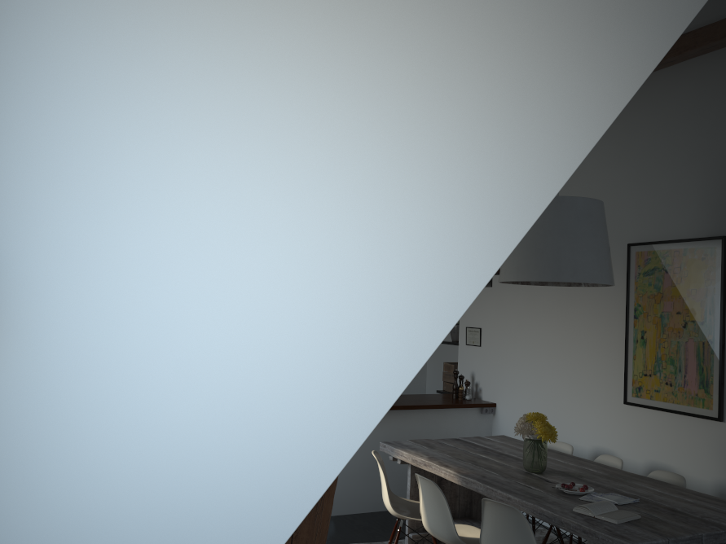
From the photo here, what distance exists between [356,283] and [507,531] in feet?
9.44

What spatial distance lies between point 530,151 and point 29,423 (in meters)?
0.97

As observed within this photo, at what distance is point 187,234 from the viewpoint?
3.58ft

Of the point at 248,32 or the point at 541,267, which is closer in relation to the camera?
the point at 248,32

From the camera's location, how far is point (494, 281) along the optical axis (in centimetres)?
686

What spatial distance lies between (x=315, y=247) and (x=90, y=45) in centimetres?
45

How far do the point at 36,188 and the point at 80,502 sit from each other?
0.45m

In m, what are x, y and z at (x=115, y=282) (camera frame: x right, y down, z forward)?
(-0.36, 0.01, 1.04)

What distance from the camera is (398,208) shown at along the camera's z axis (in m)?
1.25

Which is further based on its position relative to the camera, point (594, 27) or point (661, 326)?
point (661, 326)

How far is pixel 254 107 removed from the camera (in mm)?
1142

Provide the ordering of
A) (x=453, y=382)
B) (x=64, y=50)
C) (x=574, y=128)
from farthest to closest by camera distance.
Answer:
(x=453, y=382)
(x=574, y=128)
(x=64, y=50)

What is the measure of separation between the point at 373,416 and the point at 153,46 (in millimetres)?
682

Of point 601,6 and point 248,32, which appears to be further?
point 601,6

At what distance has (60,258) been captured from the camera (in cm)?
101

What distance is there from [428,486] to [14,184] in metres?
3.52

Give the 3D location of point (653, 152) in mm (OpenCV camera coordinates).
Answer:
(2085, -857, 5234)

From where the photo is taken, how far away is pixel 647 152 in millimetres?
5284

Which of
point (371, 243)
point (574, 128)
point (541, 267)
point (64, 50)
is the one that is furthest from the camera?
point (541, 267)

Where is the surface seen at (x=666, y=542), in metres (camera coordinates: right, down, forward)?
(1.35, 1.20, 3.20)

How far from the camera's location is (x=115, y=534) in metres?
1.03

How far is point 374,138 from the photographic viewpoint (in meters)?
1.23

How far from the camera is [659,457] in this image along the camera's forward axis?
501 cm
